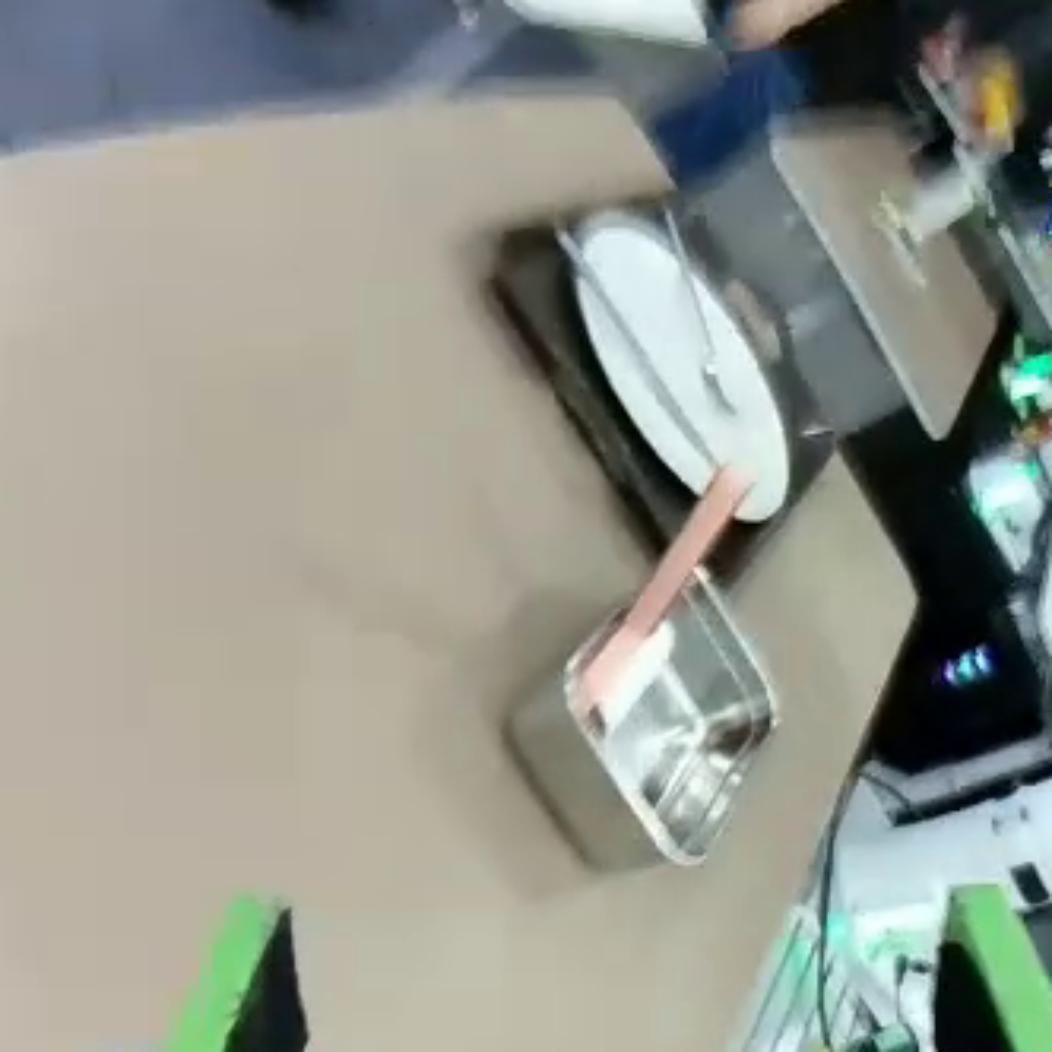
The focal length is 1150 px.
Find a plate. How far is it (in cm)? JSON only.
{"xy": [628, 251], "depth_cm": 88.2}
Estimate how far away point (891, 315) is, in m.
1.985
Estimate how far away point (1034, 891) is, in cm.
99.1
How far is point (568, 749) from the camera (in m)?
0.555
